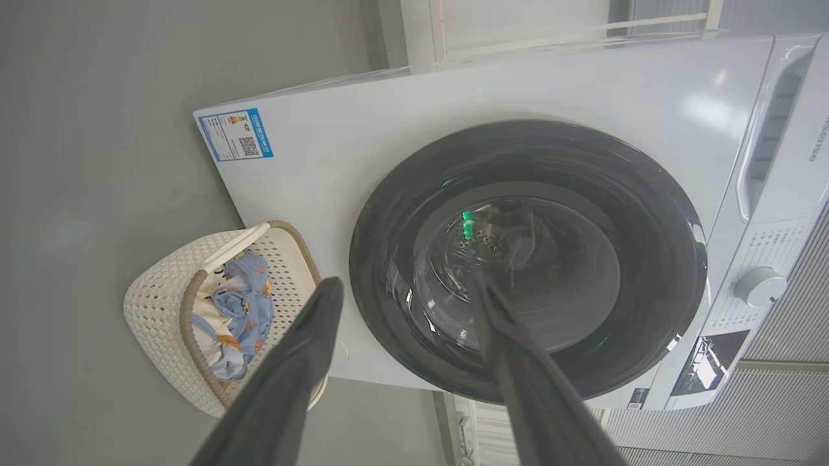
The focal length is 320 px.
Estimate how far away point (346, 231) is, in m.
0.483
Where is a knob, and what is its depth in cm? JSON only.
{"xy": [758, 286], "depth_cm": 38.4}
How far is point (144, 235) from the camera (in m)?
0.396
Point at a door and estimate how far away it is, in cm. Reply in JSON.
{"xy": [388, 213], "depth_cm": 41.4}
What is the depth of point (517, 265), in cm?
50.8
